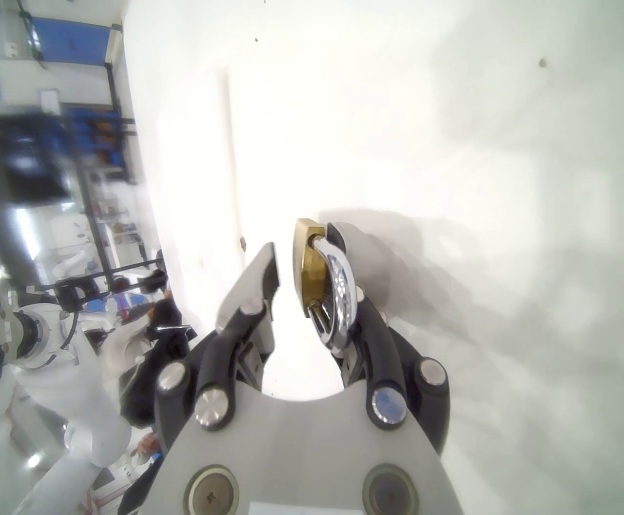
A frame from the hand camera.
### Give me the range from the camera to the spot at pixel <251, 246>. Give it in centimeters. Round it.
20

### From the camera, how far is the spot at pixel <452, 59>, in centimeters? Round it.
7

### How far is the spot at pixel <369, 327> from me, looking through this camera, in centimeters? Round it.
8

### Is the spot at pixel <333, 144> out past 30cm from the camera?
No.

